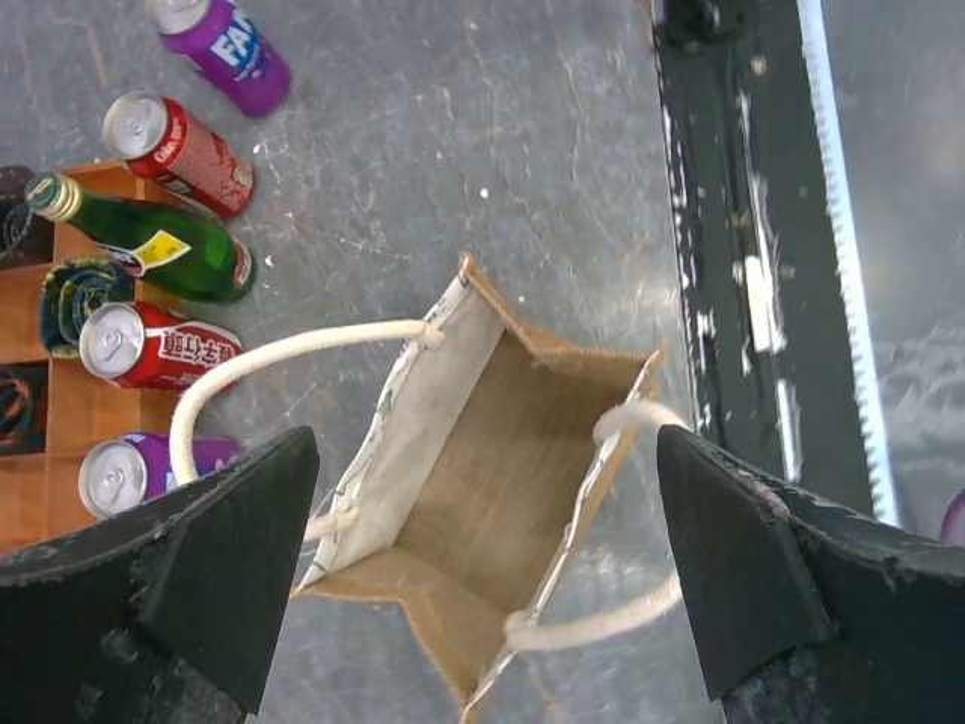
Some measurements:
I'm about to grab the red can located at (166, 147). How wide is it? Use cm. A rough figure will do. 6 cm
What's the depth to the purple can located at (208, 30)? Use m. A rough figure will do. About 0.44 m.
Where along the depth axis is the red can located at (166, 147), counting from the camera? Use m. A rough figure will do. Roughly 0.43 m.
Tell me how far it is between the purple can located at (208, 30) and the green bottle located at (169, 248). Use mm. My estimate is 172 mm.
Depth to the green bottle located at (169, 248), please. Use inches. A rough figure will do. 17 in, roughly.
